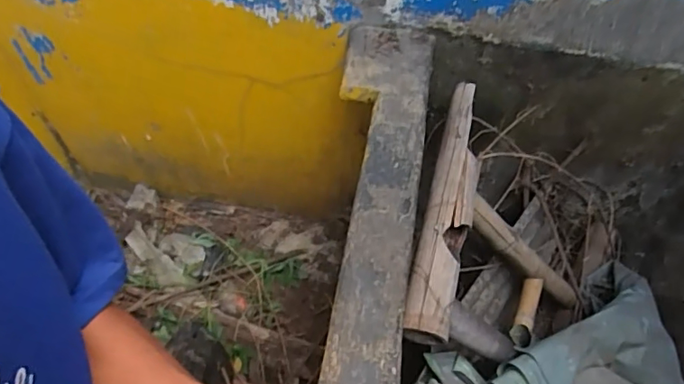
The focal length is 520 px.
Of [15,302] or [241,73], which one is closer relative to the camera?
[15,302]

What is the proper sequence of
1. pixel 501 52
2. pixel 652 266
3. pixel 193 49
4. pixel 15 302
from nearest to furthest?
pixel 15 302 < pixel 501 52 < pixel 193 49 < pixel 652 266

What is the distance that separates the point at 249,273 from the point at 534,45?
93.4cm

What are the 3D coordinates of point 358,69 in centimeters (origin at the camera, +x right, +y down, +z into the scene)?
(3.0, -21.8, 91.9)

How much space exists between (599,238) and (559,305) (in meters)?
0.199

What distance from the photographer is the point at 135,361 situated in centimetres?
38.4

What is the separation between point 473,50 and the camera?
99.2 centimetres

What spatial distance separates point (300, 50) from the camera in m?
1.060

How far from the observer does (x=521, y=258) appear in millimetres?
1047

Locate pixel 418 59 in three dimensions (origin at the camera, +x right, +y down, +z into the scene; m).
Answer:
(0.139, -0.242, 0.937)

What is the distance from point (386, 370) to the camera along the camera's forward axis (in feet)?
2.043

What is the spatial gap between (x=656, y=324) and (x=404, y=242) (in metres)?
0.575

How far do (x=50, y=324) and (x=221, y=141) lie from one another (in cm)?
110.8

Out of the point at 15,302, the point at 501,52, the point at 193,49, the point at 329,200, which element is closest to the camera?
the point at 15,302

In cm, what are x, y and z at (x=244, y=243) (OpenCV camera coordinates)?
(-29.2, 15.6, 155.2)

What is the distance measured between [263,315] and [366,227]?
2.669 feet

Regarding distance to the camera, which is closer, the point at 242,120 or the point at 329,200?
the point at 242,120

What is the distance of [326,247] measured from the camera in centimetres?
155.1

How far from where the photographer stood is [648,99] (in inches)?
39.89

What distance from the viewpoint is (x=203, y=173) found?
60.03 inches

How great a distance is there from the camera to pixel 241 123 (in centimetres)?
130.4

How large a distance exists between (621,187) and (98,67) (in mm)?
1292

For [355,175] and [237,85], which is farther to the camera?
[355,175]
